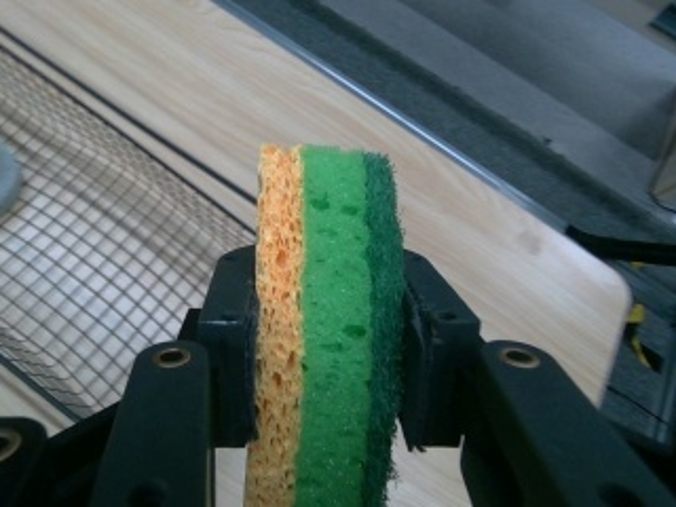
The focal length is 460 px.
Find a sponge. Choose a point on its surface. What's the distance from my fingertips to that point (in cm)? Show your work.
Where the fingertips would meet: pixel (316, 279), depth ≈ 11.2 cm
Sponge: pixel (328, 243), depth ≈ 8.3 cm
Ahead = object depth − fingertip depth = 8.3 − 11.2 = -2.9 cm
Right of the fingertips ≈ 0.0 cm
Down from the fingertips ≈ -0.8 cm
Total distance = √(ahead² + right² + down²) = √((-2.9)² + 0.0² + (-0.8)²) = 3.0 cm
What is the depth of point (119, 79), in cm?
40.6
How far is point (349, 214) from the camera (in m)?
0.084
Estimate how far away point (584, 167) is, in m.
1.337
